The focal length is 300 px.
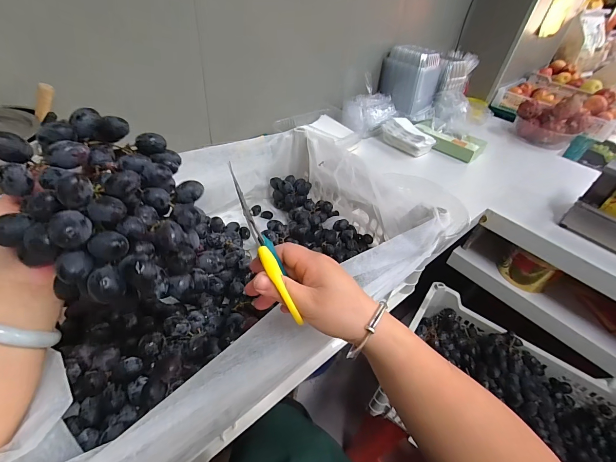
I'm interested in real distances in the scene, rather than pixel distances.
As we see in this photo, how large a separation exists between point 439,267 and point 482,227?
19.0 centimetres

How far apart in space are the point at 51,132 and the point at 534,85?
1.659m

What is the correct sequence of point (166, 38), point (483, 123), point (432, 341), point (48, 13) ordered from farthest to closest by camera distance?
1. point (483, 123)
2. point (432, 341)
3. point (166, 38)
4. point (48, 13)

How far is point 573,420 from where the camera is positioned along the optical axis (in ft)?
2.054

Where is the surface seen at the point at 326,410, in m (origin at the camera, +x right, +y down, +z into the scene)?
(0.068, 0.668, 1.110)

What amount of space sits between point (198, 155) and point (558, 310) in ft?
3.008

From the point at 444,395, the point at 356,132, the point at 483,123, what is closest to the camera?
the point at 444,395

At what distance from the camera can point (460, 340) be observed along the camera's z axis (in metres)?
0.755

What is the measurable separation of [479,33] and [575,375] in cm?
132.1

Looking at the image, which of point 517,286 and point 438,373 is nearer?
point 438,373

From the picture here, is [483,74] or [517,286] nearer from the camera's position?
[517,286]

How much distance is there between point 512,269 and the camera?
32.34 inches

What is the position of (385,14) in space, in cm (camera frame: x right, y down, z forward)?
(30.2, -84.1, 115.7)

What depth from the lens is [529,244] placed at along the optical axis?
2.445ft

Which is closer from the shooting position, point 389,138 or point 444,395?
point 444,395

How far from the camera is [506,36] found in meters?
1.197

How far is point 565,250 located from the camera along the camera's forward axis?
26.60 inches

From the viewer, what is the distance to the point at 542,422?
63.2 centimetres

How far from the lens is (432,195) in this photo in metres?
0.703

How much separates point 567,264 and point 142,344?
0.863 metres

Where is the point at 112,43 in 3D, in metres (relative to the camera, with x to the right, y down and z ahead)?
(-0.365, -0.350, 0.557)

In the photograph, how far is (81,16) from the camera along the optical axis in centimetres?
51.7

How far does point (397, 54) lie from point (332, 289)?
105.7cm
